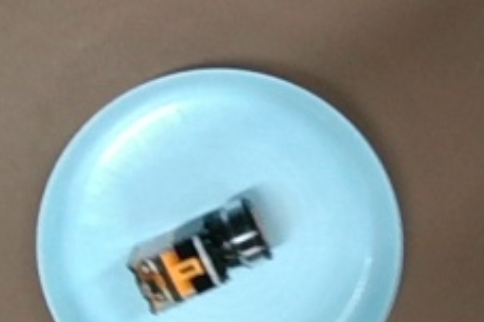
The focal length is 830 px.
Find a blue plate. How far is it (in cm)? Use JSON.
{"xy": [198, 138], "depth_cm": 42.0}
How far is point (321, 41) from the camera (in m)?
0.42
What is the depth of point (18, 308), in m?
0.44
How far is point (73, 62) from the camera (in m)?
0.42
